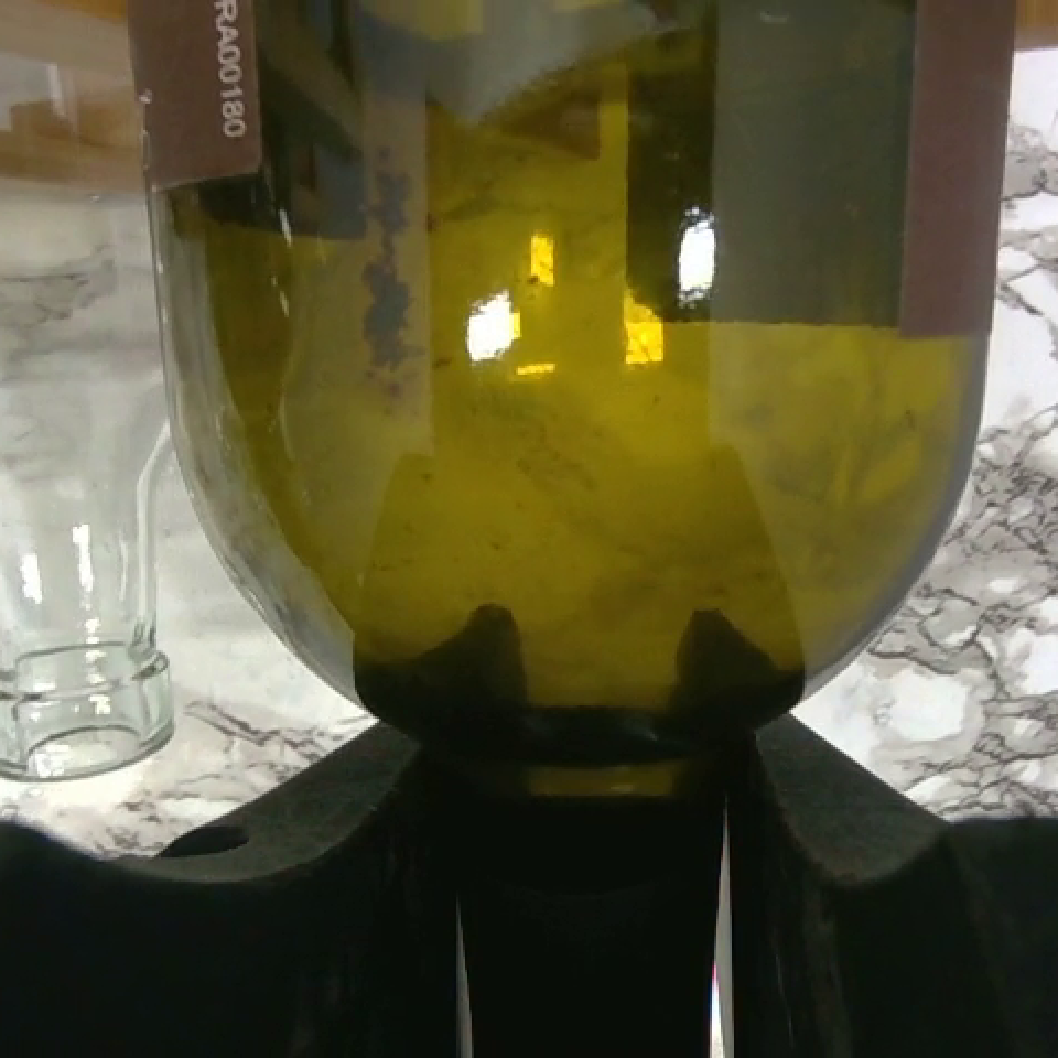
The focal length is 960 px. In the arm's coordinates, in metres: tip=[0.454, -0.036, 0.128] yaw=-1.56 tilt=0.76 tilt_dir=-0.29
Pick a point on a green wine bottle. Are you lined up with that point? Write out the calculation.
Green wine bottle: at (585, 441)
Going straight down, the gripper lands at: (608, 656)
Gap right in the picture ≈ -0.018 m
Gap up in the picture ≈ 0.037 m
Picture right, in the arm's axes = (cos(yaw), sin(yaw)) = (cos(-1.56), sin(-1.56)) = (0.011, -1.000)
Picture up, in the arm's axes = (-sin(yaw), cos(yaw)) = (1.000, 0.011)
Move = gap right × picture right + gap up × picture up = -0.018 × (0.011, -1.000) + 0.037 × (1.000, 0.011) = (0.037, 0.018) m
Target = tip + move = (0.454, -0.036) + (0.037, 0.018) = (0.491, -0.018) m
Length of the move = √(0.037² + 0.018²) = 0.041 m
Lined up (within 0.02 m)? 0.041 ≥ 0.02, so no
